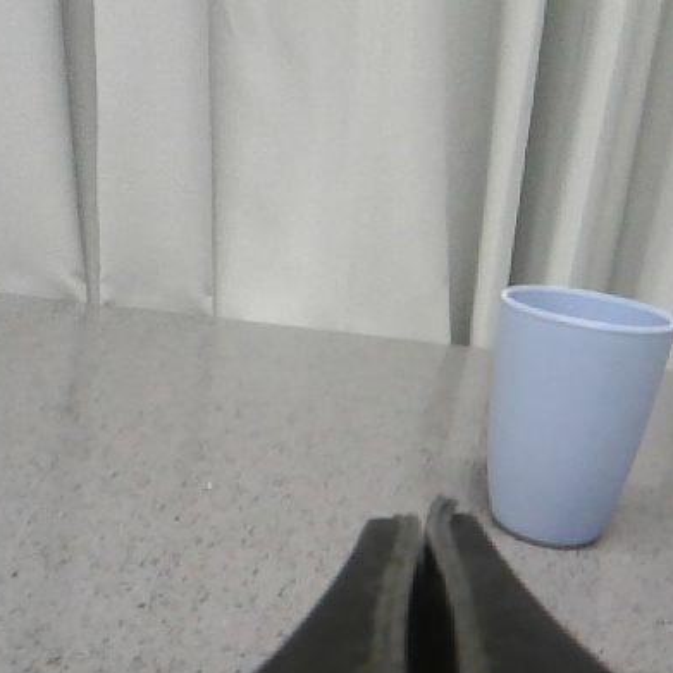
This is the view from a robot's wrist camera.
Measured end to end, the cup @ (580, 353) is approximately 12 centimetres.
The cup @ (580, 353) measures 7 centimetres across.
